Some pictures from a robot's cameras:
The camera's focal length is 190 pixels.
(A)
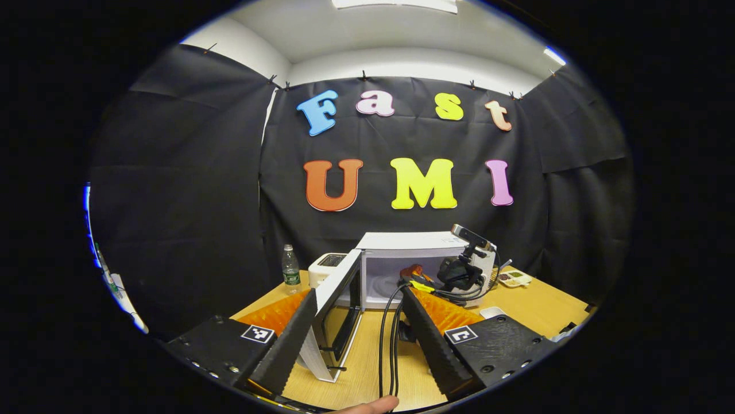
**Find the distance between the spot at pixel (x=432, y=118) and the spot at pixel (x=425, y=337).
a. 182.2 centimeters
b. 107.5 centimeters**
b

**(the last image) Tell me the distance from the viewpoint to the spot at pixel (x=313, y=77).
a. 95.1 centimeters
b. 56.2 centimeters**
a

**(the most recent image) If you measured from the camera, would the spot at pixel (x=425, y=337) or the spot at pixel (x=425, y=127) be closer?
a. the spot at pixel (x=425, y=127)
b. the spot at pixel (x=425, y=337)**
b

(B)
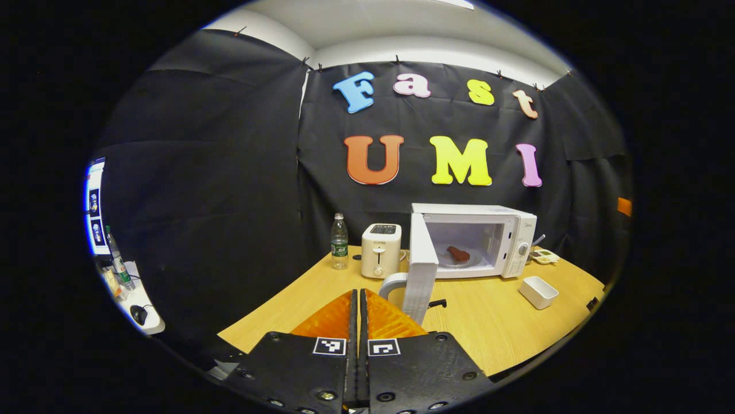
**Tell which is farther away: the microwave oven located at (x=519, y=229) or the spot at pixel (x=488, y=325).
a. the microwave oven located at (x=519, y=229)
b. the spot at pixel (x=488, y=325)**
a

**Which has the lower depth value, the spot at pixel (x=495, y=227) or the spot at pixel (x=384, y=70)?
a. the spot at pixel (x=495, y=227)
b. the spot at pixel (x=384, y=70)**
a

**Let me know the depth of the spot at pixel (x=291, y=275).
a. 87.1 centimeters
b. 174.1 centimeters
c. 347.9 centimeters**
a

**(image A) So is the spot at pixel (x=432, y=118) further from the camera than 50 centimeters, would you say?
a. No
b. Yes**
b

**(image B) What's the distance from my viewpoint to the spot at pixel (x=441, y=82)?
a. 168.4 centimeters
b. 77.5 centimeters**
b

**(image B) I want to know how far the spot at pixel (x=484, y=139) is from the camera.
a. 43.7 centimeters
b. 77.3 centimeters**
b

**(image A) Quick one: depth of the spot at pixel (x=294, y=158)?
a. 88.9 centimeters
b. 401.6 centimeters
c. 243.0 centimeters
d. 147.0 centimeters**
a

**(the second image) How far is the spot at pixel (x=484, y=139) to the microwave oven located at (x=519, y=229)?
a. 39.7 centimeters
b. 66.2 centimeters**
b

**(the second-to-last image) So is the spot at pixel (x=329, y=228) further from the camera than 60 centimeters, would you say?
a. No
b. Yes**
b

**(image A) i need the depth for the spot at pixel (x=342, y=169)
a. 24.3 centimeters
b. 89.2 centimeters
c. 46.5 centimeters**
b

